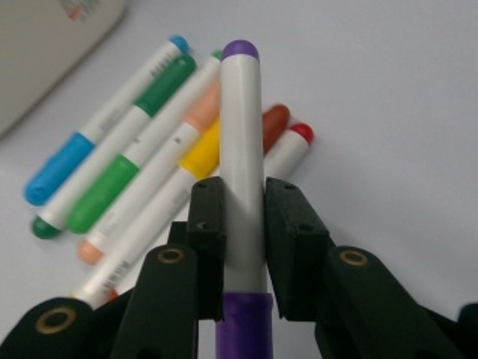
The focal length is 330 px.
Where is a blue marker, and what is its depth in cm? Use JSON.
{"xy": [72, 153], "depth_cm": 18.5}
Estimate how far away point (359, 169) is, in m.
0.171
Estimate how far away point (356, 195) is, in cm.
16.6
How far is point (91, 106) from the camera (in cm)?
21.4
